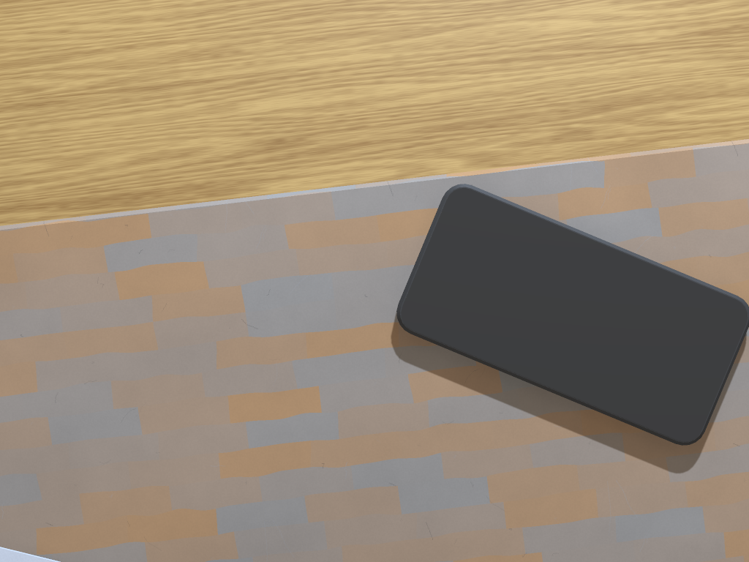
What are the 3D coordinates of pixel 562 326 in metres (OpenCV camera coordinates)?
(0.087, 0.021, 0.754)

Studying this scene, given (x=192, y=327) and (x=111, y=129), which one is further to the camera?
(x=111, y=129)

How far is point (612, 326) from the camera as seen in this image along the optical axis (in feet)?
2.475

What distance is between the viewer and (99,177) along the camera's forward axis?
1573 millimetres

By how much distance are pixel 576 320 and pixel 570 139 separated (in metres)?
0.838

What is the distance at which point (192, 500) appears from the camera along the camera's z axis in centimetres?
76.4

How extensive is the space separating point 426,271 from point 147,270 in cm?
13.0

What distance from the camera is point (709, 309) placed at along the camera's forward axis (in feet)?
2.474

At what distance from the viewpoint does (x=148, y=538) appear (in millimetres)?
765

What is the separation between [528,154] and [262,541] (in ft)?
2.845

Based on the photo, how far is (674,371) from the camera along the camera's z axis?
755 millimetres

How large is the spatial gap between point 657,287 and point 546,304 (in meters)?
0.052

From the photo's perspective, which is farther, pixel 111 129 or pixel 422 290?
pixel 111 129

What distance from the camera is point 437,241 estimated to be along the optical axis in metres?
0.754

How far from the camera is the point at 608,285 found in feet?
2.474

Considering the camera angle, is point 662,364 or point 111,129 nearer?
point 662,364

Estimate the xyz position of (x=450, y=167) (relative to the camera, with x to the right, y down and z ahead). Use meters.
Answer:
(0.073, -0.109, 1.573)
